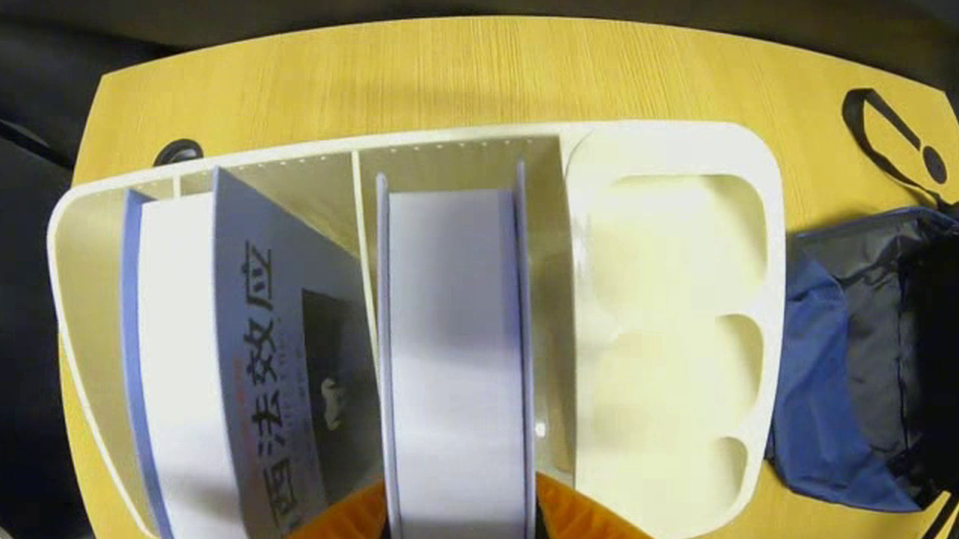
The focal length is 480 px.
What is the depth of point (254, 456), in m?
0.117
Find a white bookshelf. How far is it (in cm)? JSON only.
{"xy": [685, 156], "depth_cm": 17.1}
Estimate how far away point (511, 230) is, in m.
0.122
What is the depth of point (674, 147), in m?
0.170
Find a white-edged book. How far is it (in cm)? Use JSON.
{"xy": [456, 363], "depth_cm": 11.6}
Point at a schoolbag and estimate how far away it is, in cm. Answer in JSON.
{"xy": [836, 394], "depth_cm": 31.2}
